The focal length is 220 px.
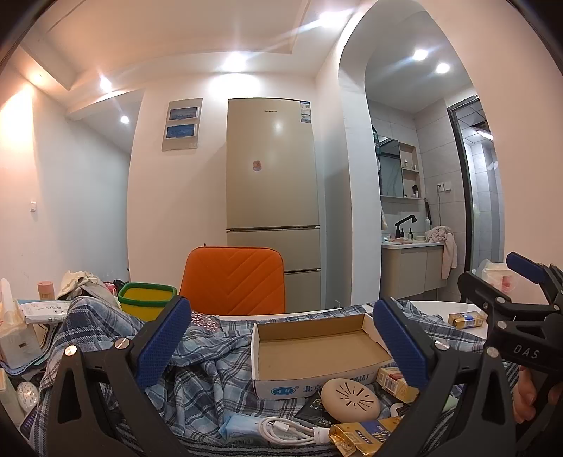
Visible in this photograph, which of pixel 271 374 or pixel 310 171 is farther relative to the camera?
pixel 310 171

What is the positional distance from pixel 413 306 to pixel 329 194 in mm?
1328

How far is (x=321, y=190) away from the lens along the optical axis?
1.803 meters

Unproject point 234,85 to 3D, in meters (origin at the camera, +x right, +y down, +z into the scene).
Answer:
(-0.424, -1.386, 1.634)

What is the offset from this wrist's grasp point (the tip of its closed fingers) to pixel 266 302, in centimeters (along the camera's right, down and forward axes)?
(-3.9, 16.1, 47.7)

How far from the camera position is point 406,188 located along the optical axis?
1.915 meters

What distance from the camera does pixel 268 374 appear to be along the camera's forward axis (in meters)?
0.294

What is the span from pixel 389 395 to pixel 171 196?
5.866 ft

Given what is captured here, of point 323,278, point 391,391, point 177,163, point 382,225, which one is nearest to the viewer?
point 391,391

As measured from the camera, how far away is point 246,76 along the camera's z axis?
5.406 ft

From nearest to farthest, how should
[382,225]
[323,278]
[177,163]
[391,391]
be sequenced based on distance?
[391,391]
[382,225]
[177,163]
[323,278]

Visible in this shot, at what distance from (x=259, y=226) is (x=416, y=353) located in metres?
1.139

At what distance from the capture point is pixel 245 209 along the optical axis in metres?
1.171

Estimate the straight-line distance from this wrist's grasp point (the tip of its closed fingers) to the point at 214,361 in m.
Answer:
0.270

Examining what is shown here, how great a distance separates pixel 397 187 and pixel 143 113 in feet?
8.484

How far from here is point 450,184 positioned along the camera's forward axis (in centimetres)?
161.5

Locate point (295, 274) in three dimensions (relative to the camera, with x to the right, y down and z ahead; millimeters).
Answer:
(84, 224, 1222)

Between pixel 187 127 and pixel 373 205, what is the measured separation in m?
1.629

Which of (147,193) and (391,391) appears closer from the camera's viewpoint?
(391,391)

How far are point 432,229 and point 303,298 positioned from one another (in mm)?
1414

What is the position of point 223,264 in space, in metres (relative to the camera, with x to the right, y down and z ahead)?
(-0.181, 0.095, 0.671)

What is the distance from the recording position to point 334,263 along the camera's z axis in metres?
1.644

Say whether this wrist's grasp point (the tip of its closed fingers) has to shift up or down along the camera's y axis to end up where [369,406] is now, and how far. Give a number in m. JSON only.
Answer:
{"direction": "down", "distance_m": 0.169}

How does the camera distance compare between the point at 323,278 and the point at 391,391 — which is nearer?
the point at 391,391

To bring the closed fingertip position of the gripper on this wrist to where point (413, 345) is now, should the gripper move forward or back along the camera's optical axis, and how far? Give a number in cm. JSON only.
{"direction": "back", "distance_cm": 6.5}

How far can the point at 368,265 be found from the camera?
4.549 ft

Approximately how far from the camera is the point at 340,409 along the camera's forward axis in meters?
0.172
